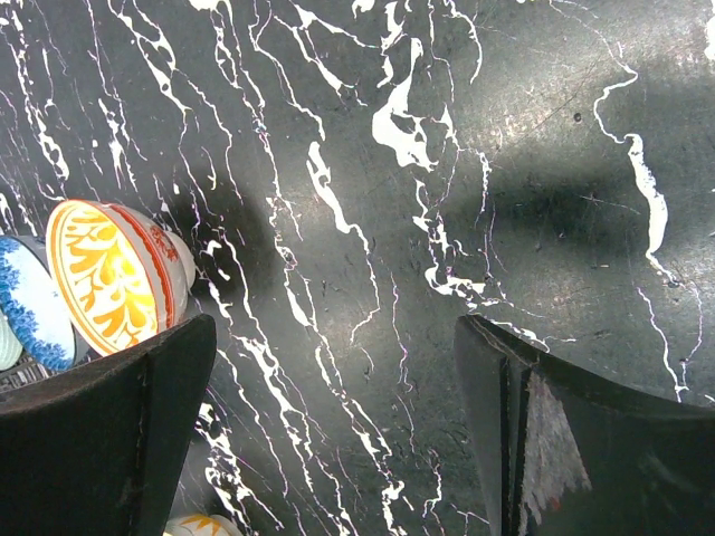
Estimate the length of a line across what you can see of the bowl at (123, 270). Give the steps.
Actual size ≈ 9.4 cm
Edge pixels: (60, 289), (179, 238)
Size in pixels = sqrt((179 - 60)^2 + (289 - 238)^2) = 129 px
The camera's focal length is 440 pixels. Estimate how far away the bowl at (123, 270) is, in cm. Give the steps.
Distance = focal length * actual size / size in pixels = 440 * 9.4 / 129 = 32.1 cm
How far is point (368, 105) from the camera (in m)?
0.216
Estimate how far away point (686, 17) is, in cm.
15.0
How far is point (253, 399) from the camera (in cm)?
33.6
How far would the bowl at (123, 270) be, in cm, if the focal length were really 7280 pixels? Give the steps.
Distance = focal length * actual size / size in pixels = 7280 * 9.4 / 129 = 530.5 cm
